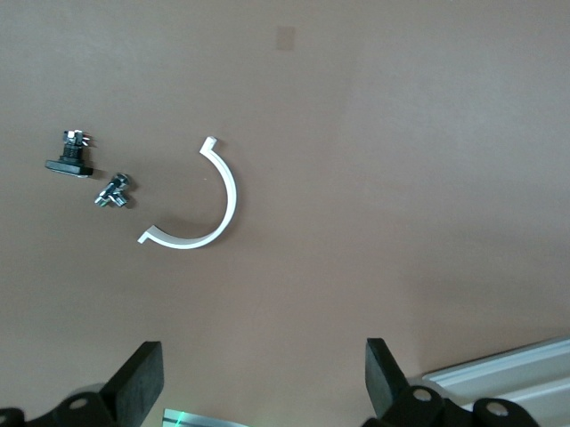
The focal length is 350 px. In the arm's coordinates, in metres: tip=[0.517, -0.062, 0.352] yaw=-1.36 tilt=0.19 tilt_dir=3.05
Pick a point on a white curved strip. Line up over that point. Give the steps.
White curved strip: pixel (232, 197)
Where the gripper would land: (294, 195)
Offset right in the image ≈ -0.091 m
Offset up in the image ≈ 0.000 m
Image right, in the arm's axes = (cos(yaw), sin(yaw)) = (cos(-1.36), sin(-1.36)) = (0.209, -0.978)
Image up, in the arm's axes = (-sin(yaw), cos(yaw)) = (0.978, 0.209)
Move = offset right * image right + offset up * image up = -0.091 * (0.209, -0.978) + 0.000 * (0.978, 0.209) = (-0.019, 0.089) m
Goal = tip + move = (0.517, -0.062) + (-0.019, 0.089) = (0.498, 0.027) m
Length of the move = sqrt((-0.019)^2 + 0.089^2) = 0.091 m
Lined up before the move (within 0.02 m)? 0.091 >= 0.02, so no
